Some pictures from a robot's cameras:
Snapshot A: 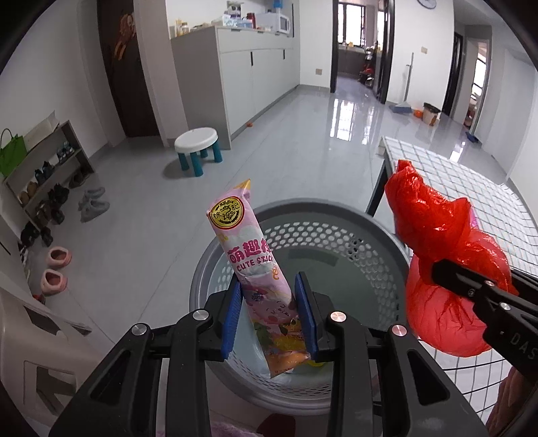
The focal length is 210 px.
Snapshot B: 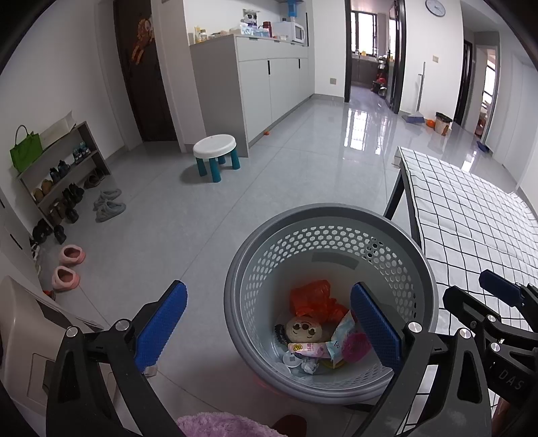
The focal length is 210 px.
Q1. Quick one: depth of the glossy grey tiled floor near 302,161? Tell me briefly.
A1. About 128.2 centimeters.

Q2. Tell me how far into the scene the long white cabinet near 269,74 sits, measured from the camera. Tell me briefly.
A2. 124.1 centimeters.

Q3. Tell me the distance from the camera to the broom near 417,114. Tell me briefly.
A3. The broom near 417,114 sits about 191.8 centimeters away.

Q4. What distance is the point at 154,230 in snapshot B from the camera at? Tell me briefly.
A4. About 93.4 centimeters.

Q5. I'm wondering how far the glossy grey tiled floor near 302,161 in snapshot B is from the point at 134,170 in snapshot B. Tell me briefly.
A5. Best guess: 136.6 centimeters.

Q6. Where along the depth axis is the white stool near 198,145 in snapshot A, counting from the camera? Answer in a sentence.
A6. The white stool near 198,145 in snapshot A sits about 97.9 centimeters away.

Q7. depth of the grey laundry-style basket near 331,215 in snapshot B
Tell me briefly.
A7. It's 30.2 centimeters away.

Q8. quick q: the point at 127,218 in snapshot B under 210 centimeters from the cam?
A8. Yes

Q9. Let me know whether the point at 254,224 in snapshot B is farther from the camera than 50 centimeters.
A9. Yes

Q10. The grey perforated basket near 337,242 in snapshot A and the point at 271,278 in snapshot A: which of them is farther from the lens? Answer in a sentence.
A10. It would be the grey perforated basket near 337,242 in snapshot A.

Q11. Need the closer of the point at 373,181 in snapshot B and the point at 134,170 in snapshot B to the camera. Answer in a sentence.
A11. The nearer one is the point at 373,181 in snapshot B.

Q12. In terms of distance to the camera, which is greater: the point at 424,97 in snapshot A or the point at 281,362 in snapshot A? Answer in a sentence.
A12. The point at 424,97 in snapshot A is the more distant one.

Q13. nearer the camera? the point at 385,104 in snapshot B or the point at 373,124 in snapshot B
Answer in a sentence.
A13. It looks like the point at 373,124 in snapshot B is nearer.

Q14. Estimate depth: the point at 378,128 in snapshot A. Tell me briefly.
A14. I'd say 162.9 centimeters.

